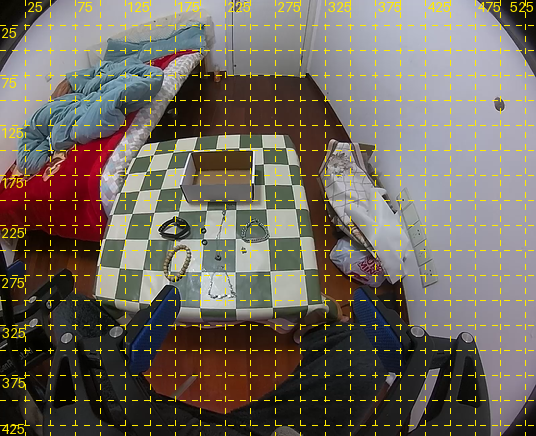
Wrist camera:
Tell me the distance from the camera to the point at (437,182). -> 58.4 cm
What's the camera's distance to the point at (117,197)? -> 51.6 cm
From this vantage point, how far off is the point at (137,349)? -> 5.8 cm
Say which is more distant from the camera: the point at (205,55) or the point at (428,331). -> The point at (205,55)
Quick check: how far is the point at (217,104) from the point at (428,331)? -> 213.9 cm
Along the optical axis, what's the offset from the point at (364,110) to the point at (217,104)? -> 55.0 cm
